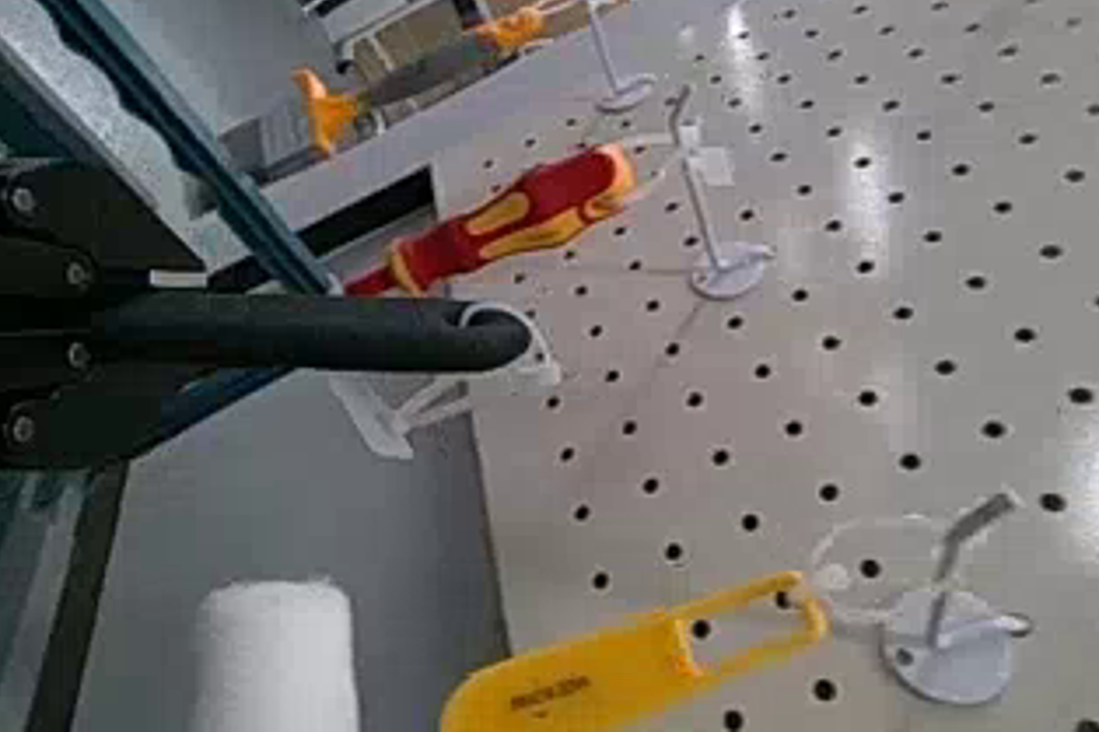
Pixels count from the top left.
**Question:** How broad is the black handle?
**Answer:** 0.012 metres.

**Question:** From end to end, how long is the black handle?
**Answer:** 0.072 metres.

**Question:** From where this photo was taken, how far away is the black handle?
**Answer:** 0.126 metres.

